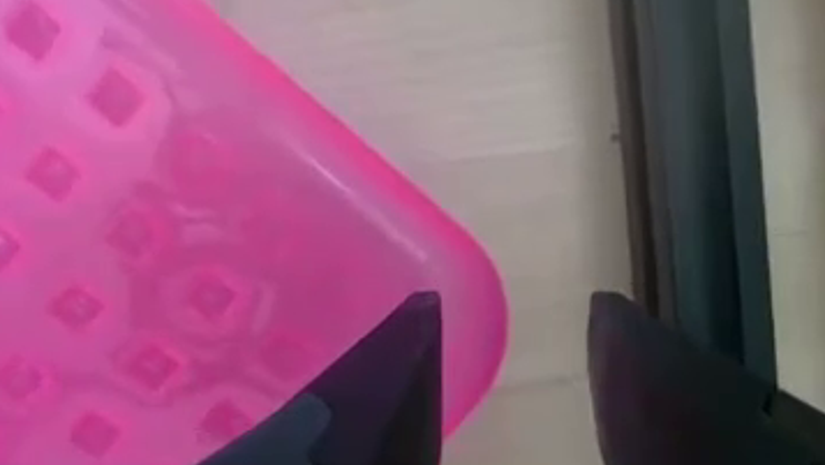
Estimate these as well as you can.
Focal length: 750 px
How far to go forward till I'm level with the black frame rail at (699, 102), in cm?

Around 4 cm

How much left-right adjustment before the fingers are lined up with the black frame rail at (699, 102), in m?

Right: 0.04 m

